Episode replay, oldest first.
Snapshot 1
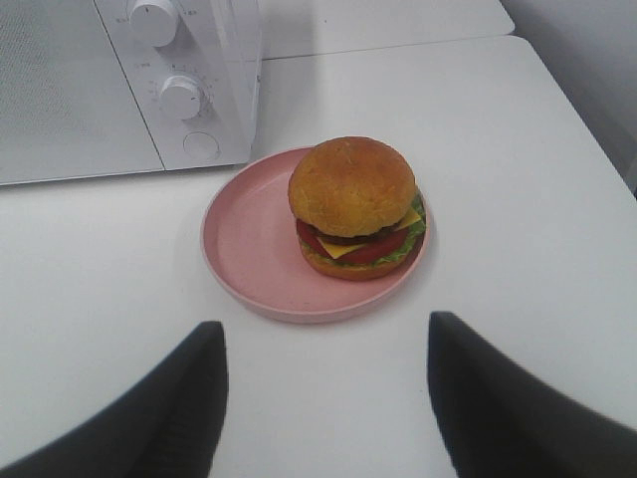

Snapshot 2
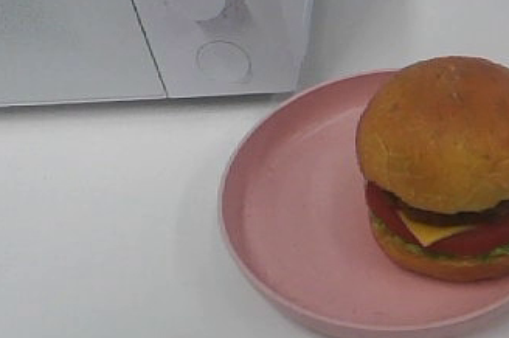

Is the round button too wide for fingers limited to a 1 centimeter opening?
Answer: Yes
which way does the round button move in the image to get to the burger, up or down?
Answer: Down
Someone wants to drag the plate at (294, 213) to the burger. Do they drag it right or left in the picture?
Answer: Right
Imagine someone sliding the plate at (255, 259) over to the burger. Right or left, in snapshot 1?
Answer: Right
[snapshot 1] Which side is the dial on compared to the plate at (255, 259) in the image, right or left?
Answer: Left
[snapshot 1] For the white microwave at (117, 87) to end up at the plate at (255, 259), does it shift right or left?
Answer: Right
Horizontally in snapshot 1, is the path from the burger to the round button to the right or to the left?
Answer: Left
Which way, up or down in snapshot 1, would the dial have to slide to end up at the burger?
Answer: Down
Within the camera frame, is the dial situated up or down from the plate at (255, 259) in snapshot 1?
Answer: Up
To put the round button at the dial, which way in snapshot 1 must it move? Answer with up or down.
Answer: Up
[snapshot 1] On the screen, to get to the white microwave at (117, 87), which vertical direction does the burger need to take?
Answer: Up
